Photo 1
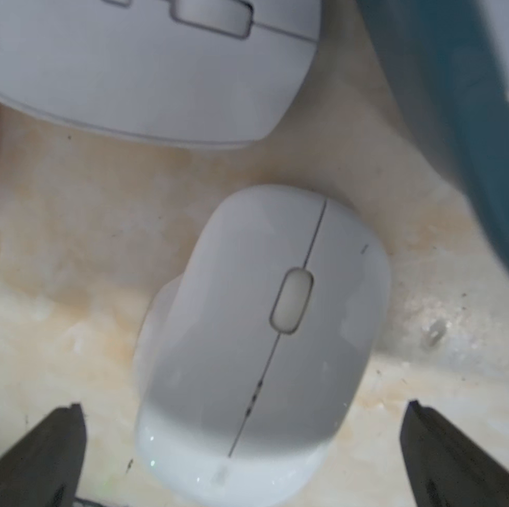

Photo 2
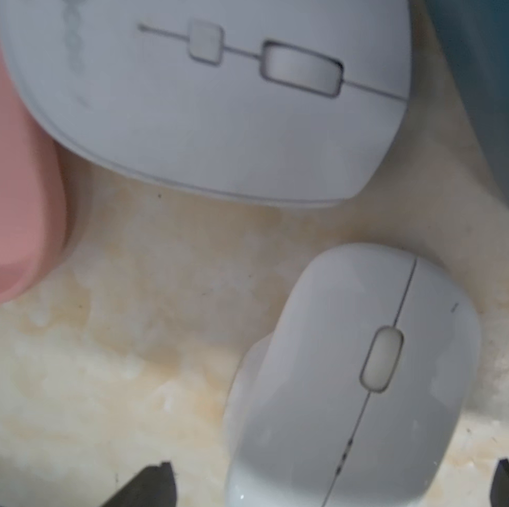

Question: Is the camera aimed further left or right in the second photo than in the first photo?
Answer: left

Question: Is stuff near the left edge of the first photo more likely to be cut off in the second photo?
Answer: no

